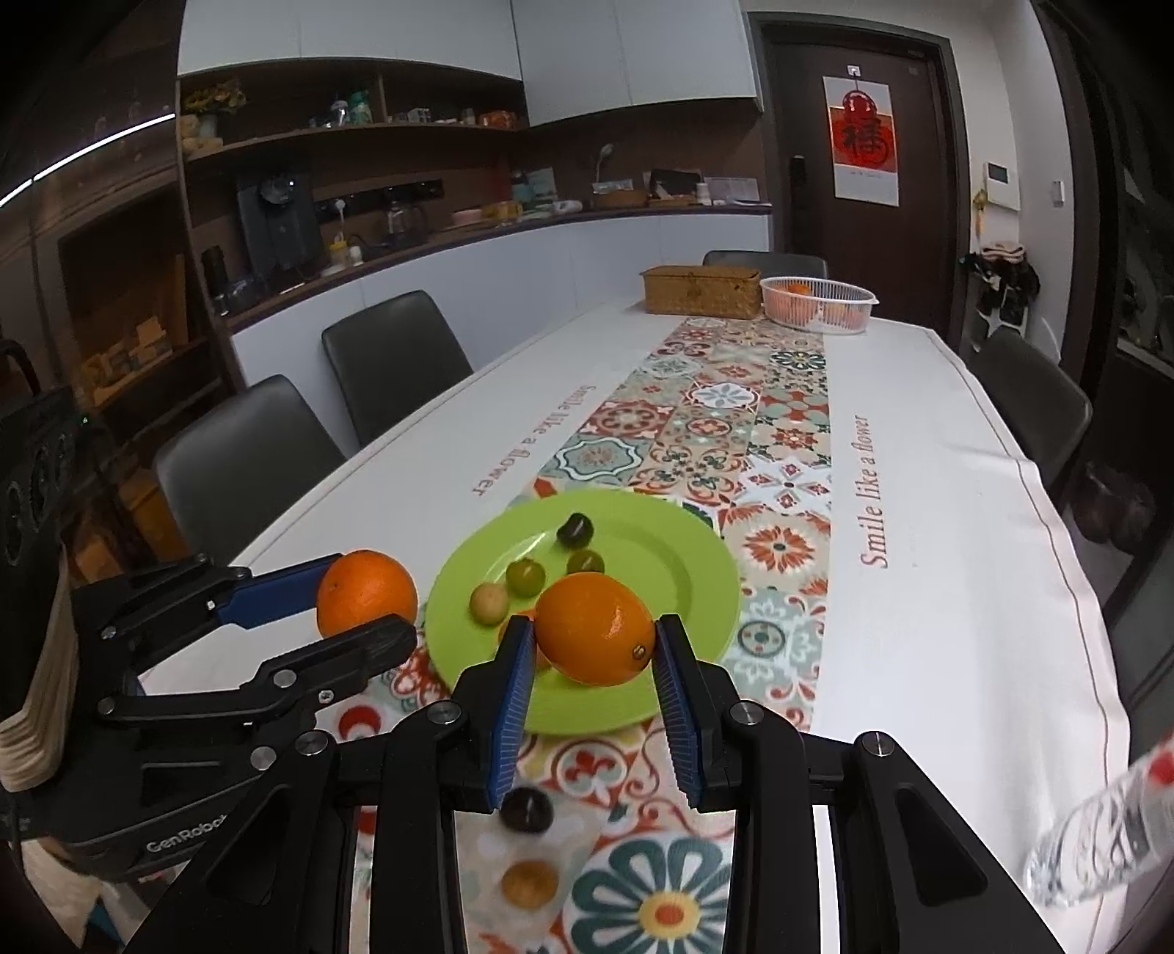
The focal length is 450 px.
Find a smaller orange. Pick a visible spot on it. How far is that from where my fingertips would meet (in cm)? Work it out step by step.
Where the fingertips would meet: at (597, 630), depth ≈ 12.9 cm
Smaller orange: at (595, 632), depth ≈ 11.0 cm
Ahead = object depth − fingertip depth = 11.0 − 12.9 = -1.9 cm
Right of the fingertips ≈ -0.1 cm
Down from the fingertips ≈ -0.5 cm
Distance = √(ahead² + right² + down²) = √((-1.9)² + (-0.1)² + (-0.5)²) = 2.0 cm
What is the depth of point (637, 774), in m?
0.22
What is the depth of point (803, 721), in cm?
22.3
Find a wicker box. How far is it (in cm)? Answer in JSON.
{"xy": [701, 290], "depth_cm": 88.9}
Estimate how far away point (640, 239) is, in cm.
171.4
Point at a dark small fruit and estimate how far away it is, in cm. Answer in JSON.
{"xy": [525, 809], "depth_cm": 18.7}
